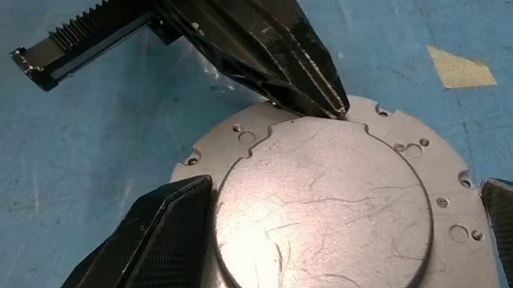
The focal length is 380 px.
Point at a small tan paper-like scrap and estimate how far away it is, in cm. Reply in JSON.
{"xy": [460, 72], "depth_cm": 18.0}
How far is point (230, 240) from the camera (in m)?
0.09
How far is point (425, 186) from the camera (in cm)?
9.9
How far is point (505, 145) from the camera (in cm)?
15.8
